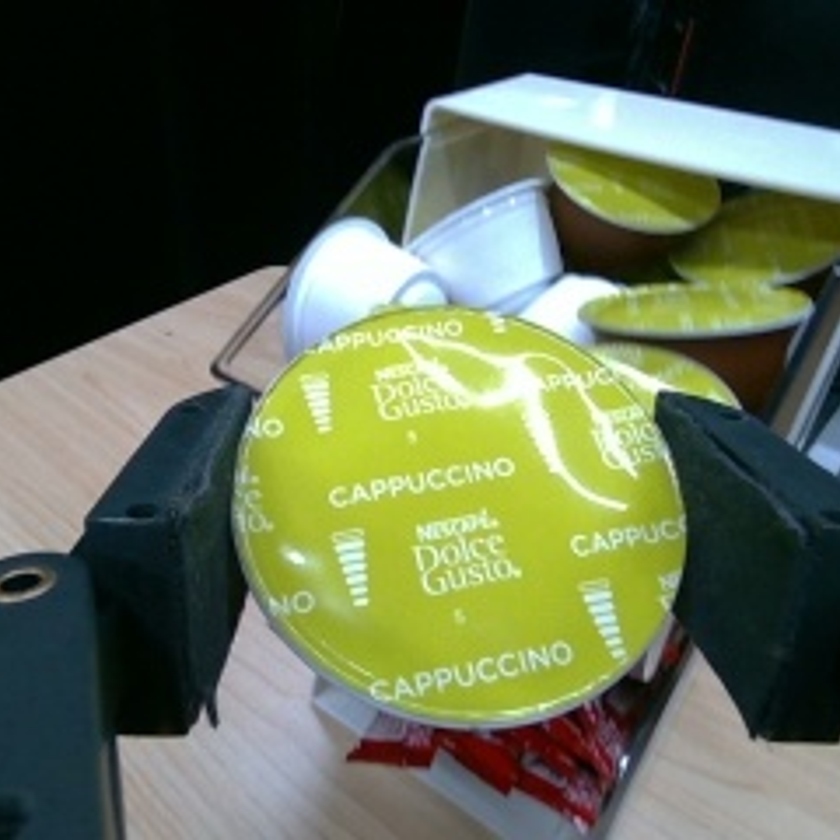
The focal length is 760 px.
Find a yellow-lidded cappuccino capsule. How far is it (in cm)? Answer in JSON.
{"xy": [463, 530], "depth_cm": 9.0}
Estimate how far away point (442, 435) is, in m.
0.09
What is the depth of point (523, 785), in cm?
22.8
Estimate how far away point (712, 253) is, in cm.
22.6
